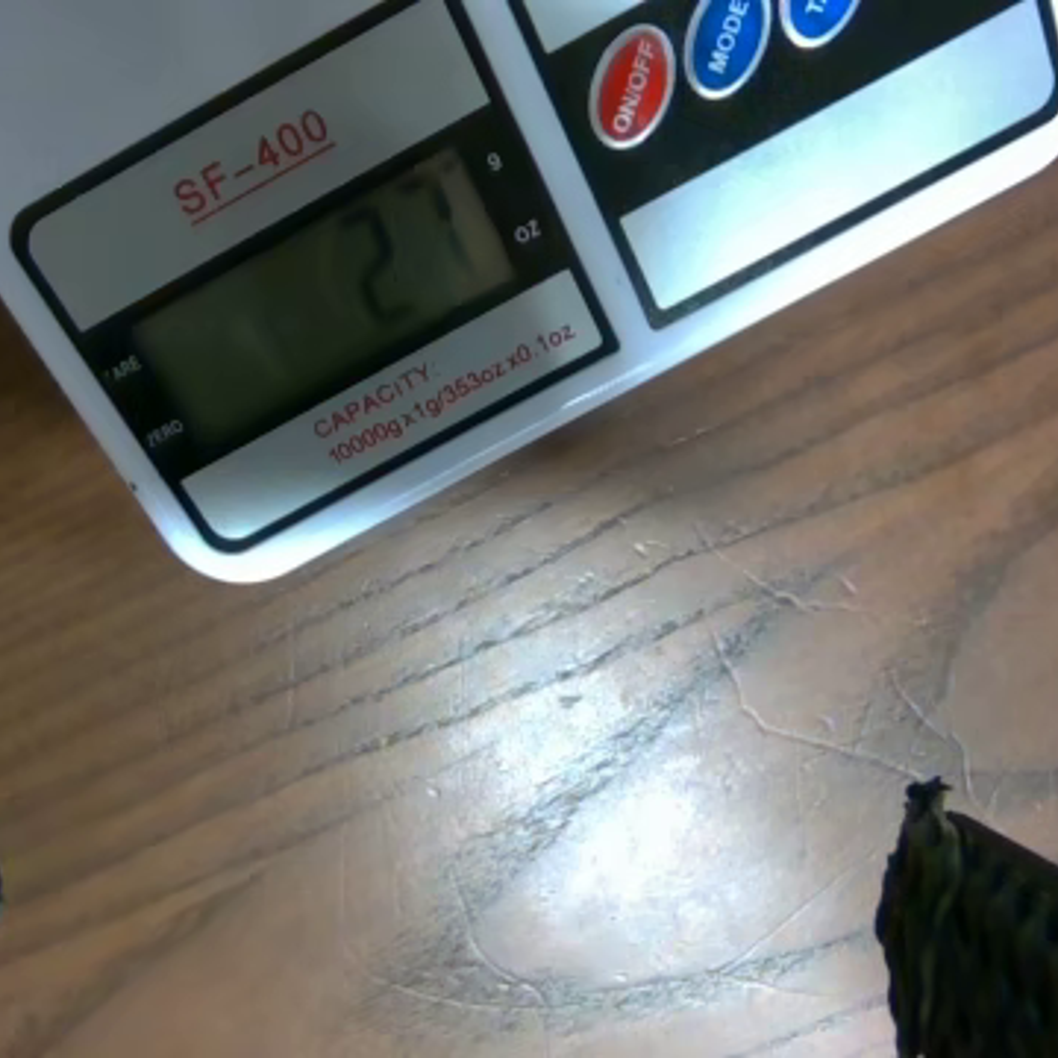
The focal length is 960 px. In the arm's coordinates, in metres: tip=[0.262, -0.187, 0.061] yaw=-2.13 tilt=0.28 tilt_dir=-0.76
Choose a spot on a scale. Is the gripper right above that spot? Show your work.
Scale: pixel (362, 224)
Where the gripper would land: (414, 645)
Offset right in the picture ≈ -0.008 m
Offset up in the picture ≈ 0.068 m
Picture right, in the arm's axes = (cos(yaw), sin(yaw)) = (cos(-2.13), sin(-2.13)) = (-0.531, -0.848)
Picture up, in the arm's axes = (-sin(yaw), cos(yaw)) = (0.848, -0.531)
Move = offset right × picture right + offset up × picture up = -0.008 × (-0.531, -0.848) + 0.068 × (0.848, -0.531) = (0.062, -0.029) m
Goal = tip + move = (0.262, -0.187) + (0.062, -0.029) = (0.324, -0.216) m
Distance to move = √(0.062² + (-0.029)²) = 0.068 m
Lined up (within 0.02 m)? 0.068 ≥ 0.02, so no
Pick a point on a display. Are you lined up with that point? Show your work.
Display: pixel (257, 339)
Where the gripper would land: (414, 645)
Offset right in the picture ≈ -0.023 m
Offset up in the picture ≈ 0.052 m
Picture right, in the arm's axes = (cos(yaw), sin(yaw)) = (cos(-2.13), sin(-2.13)) = (-0.531, -0.848)
Picture up, in the arm's axes = (-sin(yaw), cos(yaw)) = (0.848, -0.531)
Move = offset right × picture right + offset up × picture up = -0.023 × (-0.531, -0.848) + 0.052 × (0.848, -0.531) = (0.056, -0.008) m
Goal = tip + move = (0.262, -0.187) + (0.056, -0.008) = (0.318, -0.195) m
Distance to move = √(0.056² + (-0.008)²) = 0.057 m
Lined up (within 0.02 m)? 0.057 ≥ 0.02, so no
